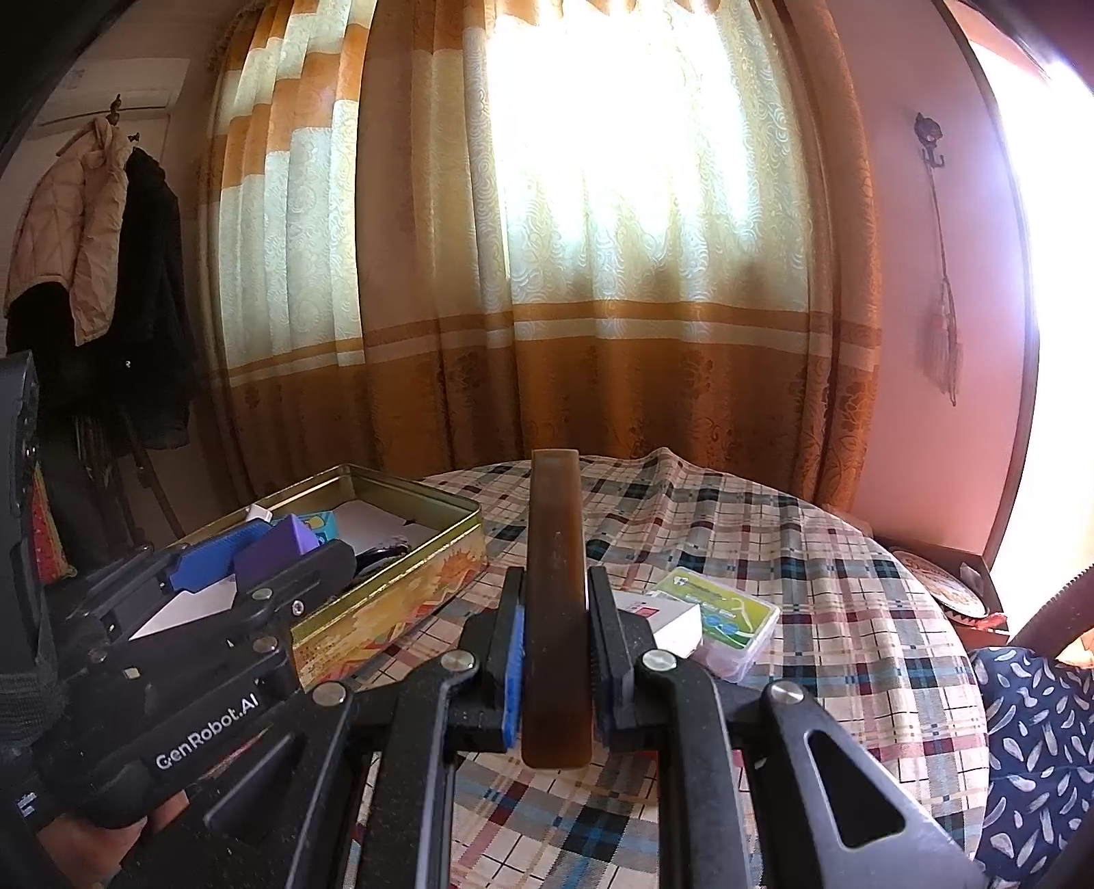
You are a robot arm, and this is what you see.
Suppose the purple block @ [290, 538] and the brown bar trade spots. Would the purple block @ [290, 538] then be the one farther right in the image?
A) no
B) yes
B
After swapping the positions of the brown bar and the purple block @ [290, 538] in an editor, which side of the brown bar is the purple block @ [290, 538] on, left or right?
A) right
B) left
A
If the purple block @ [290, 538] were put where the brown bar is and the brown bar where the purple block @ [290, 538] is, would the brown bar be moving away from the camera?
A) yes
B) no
A
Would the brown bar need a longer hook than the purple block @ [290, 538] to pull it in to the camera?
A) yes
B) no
B
